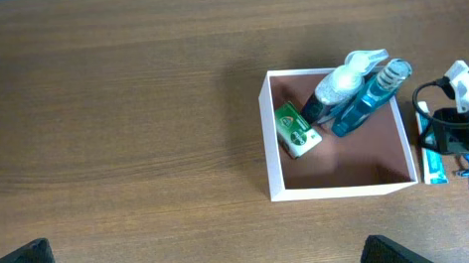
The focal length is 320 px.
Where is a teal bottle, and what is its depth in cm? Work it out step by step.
Position in the image: (381, 88)
Edges: (362, 89), (379, 107)
Size in pixels = √((379 - 362)² + (107 - 89)²) = 25 px
Physical size ≈ 3.5 cm
Distance from the camera = focal length · physical size / size in pixels = 320 · 3.5 / 25 = 44.8 cm
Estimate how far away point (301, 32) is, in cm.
64.6
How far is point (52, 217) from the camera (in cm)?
52.1
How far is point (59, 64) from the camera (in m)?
0.619
